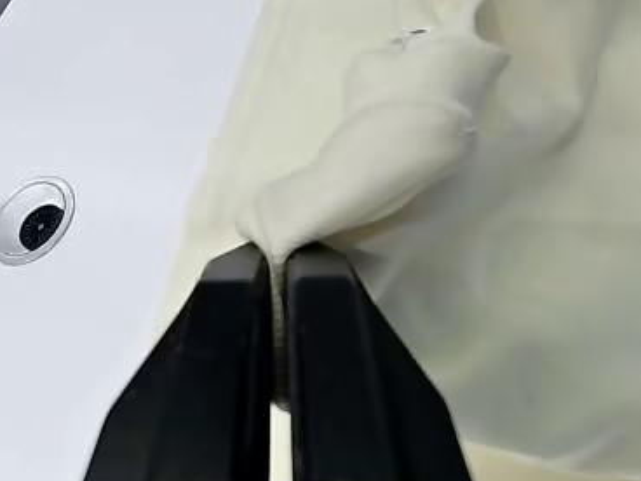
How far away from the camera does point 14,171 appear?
375 mm

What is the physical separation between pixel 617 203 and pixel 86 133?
0.331 m

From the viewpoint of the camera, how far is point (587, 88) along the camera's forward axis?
0.223m

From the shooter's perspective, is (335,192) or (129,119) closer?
(335,192)

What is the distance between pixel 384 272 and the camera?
0.104m

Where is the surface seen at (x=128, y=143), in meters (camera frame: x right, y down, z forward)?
(-0.129, -0.065, 0.353)

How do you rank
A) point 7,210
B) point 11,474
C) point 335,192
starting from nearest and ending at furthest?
point 335,192, point 11,474, point 7,210

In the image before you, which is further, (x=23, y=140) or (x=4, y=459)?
(x=23, y=140)

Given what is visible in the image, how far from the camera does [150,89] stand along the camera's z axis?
1.221ft

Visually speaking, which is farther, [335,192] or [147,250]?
[147,250]

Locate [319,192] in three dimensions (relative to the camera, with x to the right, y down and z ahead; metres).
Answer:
(0.000, -0.008, 0.090)

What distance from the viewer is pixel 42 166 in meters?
0.369

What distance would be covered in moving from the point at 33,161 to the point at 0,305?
111 millimetres

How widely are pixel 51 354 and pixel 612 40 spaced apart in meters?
0.319

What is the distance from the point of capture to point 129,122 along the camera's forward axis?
362 millimetres

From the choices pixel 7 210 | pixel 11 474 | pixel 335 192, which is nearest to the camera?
pixel 335 192

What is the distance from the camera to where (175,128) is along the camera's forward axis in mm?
346

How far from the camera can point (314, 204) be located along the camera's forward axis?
8.9 centimetres

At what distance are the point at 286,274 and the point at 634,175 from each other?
188mm

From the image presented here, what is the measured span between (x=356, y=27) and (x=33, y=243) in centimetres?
24.0

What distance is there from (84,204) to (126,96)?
90mm

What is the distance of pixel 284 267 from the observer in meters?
0.081

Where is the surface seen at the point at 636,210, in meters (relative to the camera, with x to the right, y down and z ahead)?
(0.123, -0.012, 0.205)
